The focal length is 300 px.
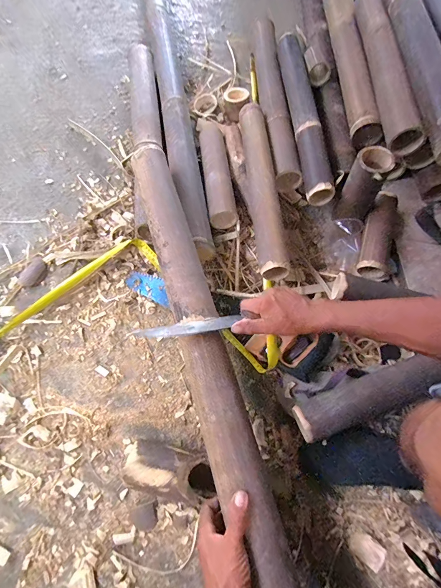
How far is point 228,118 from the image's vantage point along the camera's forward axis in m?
0.869

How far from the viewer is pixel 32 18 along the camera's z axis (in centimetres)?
105.6

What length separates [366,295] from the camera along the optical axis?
1.859 feet

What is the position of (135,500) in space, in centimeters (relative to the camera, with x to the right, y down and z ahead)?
(-15.3, 37.4, 54.2)

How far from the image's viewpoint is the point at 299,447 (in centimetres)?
56.1

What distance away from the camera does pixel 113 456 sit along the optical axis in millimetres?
569

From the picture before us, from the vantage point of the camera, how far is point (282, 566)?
38.7 cm

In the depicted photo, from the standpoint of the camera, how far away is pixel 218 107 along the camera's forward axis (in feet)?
2.800

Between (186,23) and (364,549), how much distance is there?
1.532 meters

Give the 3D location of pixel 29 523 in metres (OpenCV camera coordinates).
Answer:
(-0.343, 0.413, 0.537)

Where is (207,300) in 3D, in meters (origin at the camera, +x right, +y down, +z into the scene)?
(-0.023, 0.012, 0.533)

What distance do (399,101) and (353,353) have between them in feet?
1.763

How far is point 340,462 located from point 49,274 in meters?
0.738

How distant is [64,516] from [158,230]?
0.550 meters

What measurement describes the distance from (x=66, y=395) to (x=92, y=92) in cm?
90.4

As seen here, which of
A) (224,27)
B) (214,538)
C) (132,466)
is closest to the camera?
(214,538)

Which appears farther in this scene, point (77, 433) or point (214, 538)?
point (77, 433)

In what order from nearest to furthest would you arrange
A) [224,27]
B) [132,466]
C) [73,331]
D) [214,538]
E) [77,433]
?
[214,538]
[132,466]
[77,433]
[73,331]
[224,27]

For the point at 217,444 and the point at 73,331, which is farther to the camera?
the point at 73,331

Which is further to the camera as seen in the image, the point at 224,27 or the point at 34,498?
the point at 224,27

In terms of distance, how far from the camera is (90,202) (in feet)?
2.562

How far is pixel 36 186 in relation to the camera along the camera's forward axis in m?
0.806

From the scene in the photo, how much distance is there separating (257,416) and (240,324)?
217 millimetres
